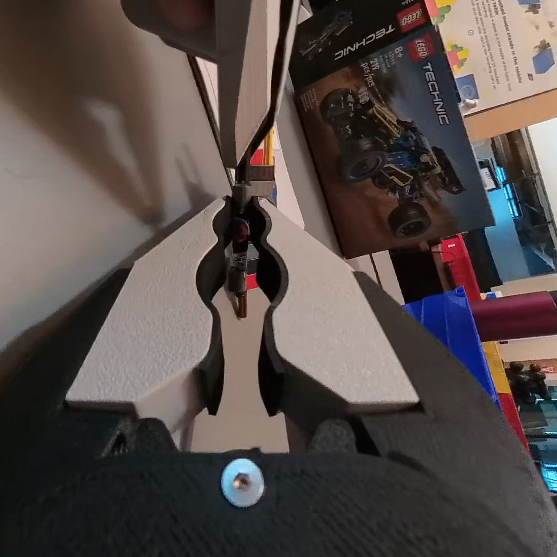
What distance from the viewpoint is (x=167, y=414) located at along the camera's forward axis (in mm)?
70

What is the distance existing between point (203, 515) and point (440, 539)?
3.0 cm

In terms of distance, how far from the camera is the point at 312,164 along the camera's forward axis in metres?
0.383

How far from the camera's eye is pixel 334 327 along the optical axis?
3.21 inches

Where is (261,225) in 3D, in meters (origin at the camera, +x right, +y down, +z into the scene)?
(-0.007, -0.018, 0.117)

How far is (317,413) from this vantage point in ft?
0.238

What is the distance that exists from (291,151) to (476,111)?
264 millimetres

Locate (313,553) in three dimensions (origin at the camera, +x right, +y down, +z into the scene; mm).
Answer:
(4, 32, 49)

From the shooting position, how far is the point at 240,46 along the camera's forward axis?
0.346ft

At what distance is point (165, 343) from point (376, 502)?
0.045 m

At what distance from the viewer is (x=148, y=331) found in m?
0.076

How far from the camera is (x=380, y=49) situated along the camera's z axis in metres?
0.334

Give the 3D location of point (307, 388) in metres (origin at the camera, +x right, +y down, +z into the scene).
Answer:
(0.005, 0.020, 0.072)

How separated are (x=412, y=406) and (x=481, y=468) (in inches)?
0.48

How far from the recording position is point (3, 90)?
98 millimetres

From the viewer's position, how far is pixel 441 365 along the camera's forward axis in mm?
77
